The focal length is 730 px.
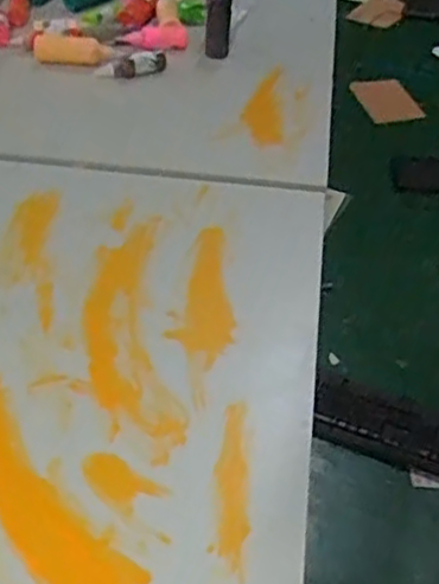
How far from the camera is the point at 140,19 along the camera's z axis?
1.282 metres

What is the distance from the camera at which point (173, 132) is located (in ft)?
3.397

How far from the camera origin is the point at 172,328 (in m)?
0.790

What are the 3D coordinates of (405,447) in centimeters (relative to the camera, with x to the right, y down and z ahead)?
(39.5, 33.0, 153.7)

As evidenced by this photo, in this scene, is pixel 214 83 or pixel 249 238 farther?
pixel 214 83

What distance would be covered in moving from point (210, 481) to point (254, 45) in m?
0.947

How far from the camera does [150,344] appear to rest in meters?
0.768

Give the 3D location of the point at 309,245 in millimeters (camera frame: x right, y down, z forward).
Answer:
(106, -54, 887)

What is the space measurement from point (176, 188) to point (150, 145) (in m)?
0.085

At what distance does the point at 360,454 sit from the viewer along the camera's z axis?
1.525m

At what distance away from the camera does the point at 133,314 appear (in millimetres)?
801

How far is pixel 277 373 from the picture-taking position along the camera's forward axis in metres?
0.746

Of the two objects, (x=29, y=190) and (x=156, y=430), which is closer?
(x=156, y=430)

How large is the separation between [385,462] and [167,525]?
1.001 metres

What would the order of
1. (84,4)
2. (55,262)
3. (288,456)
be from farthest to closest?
(84,4) > (55,262) > (288,456)

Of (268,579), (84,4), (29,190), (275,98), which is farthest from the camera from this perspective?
(84,4)

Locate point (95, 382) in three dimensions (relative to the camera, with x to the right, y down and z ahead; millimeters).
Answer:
(-124, 90, 723)

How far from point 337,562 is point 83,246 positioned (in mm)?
829

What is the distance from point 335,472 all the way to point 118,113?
32.84 inches

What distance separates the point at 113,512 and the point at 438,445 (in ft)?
3.536

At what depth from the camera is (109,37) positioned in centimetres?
125.5

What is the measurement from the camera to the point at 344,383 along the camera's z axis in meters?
1.644

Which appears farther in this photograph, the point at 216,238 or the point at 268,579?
the point at 216,238
